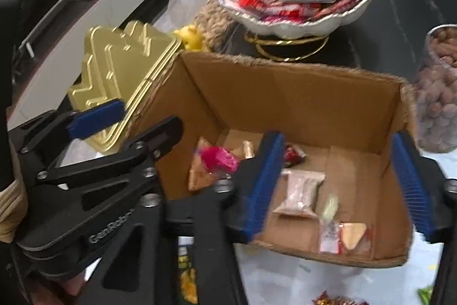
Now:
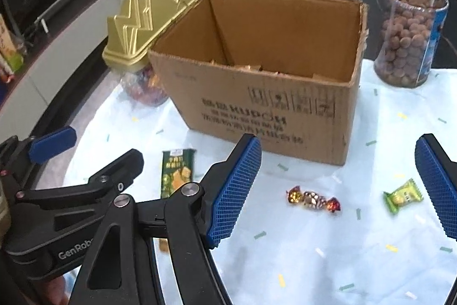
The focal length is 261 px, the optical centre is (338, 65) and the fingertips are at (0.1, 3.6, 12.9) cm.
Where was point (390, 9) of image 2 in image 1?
[432, 67]
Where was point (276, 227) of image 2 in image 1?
out of view
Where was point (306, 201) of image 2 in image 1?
out of view
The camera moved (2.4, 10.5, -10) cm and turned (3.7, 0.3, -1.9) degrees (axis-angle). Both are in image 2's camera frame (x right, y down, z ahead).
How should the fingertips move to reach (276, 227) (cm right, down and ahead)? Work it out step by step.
Match in image 1: out of view, so can't triangulate
Depth ≈ 24.4 cm
Right of the camera ≈ -6.8 cm
Down from the camera ≈ 18.0 cm
From the fingertips = (right, down, depth) − fingertips = (-6.8, 18.0, 24.4) − (0.1, 3.6, 12.9) = (-6.9, 14.4, 11.5) cm
Between the fingers? no
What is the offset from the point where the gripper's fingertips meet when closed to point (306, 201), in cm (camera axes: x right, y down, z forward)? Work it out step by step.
Match in image 1: out of view, so can't triangulate
Depth ≈ 26.0 cm
Right of the camera ≈ -3.5 cm
Down from the camera ≈ 15.1 cm
From the fingertips = (right, down, depth) − fingertips = (-3.5, 15.1, 26.0) − (0.1, 3.6, 12.9) = (-3.6, 11.5, 13.1) cm
Between the fingers? no
